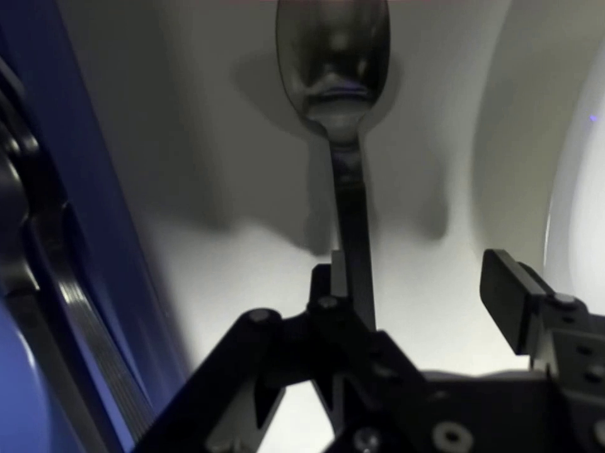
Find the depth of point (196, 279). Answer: 18.3 centimeters
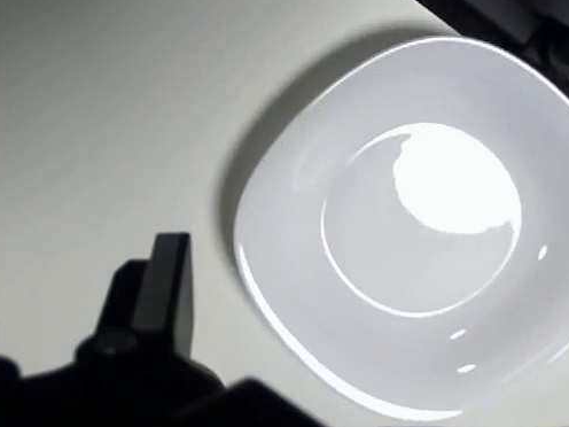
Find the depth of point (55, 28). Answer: 45.7 centimeters
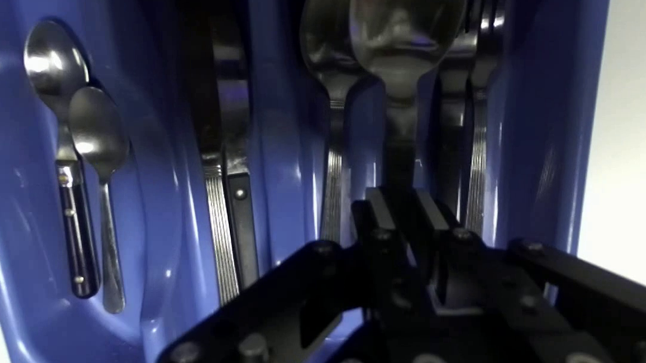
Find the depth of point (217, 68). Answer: 20.4 centimeters
